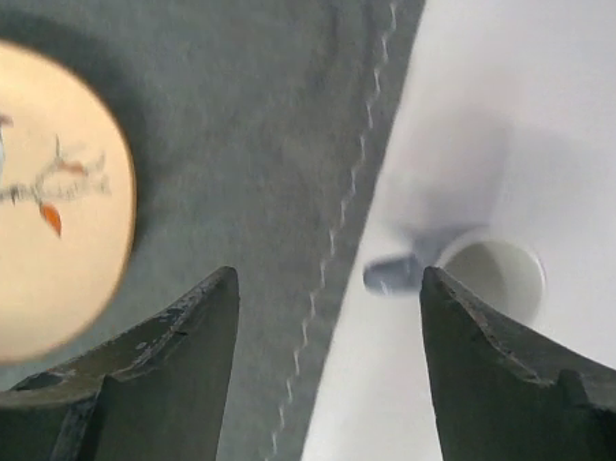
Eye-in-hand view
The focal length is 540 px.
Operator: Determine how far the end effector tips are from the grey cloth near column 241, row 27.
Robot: 0.250 meters
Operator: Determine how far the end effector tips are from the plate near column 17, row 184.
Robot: 0.273 meters
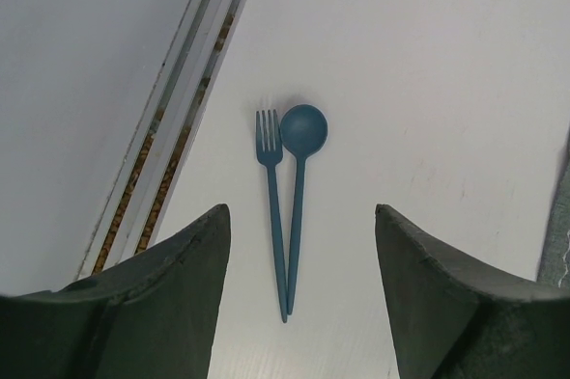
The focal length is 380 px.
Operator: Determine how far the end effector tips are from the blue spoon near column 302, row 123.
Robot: 0.185 meters
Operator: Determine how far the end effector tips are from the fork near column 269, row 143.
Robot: 0.188 meters
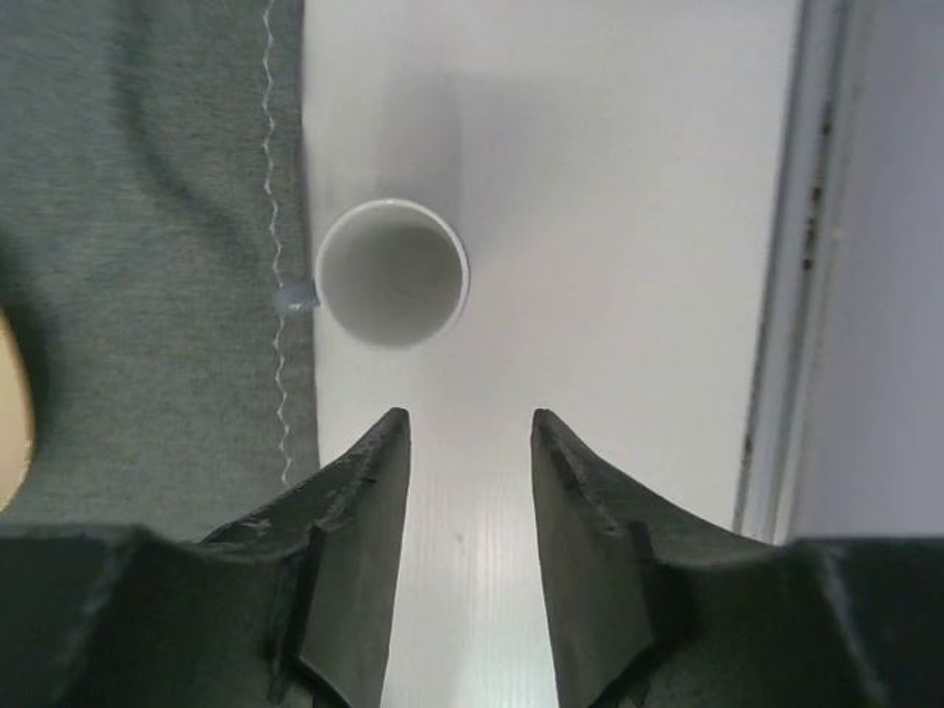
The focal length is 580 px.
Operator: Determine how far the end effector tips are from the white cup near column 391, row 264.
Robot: 0.198 meters
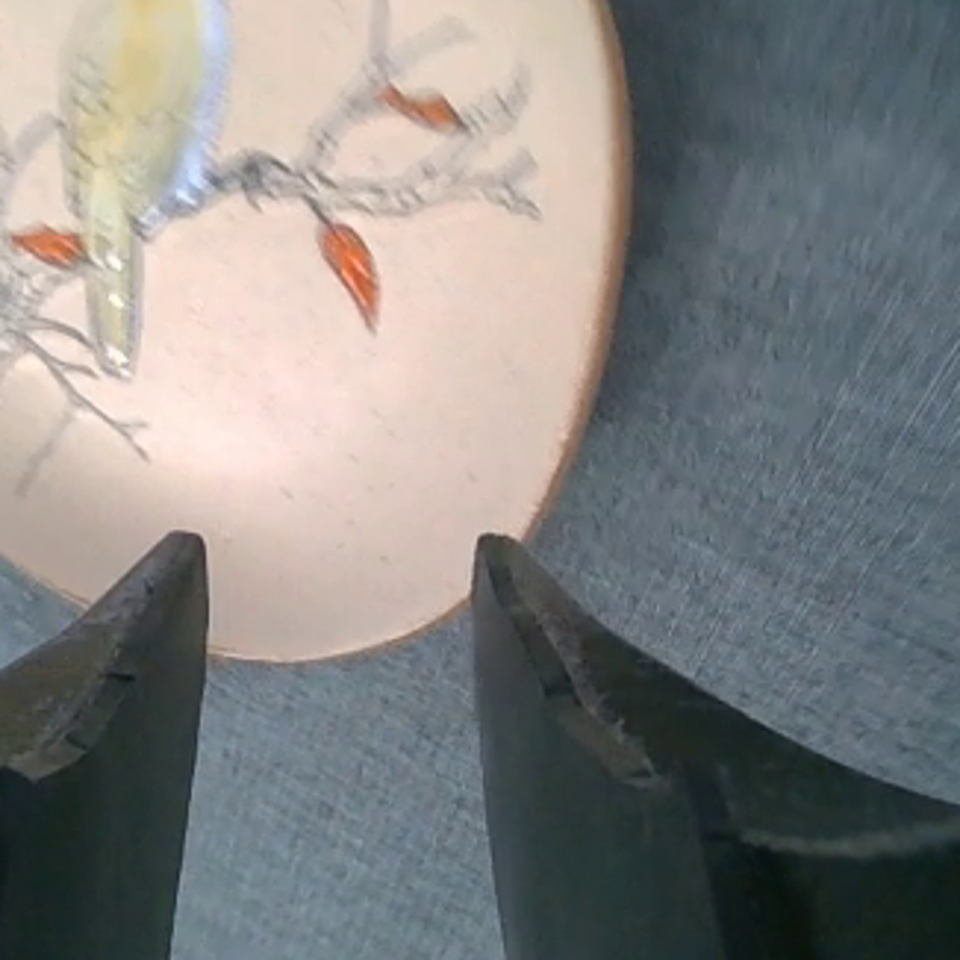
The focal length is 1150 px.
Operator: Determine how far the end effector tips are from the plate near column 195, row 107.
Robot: 0.112 meters
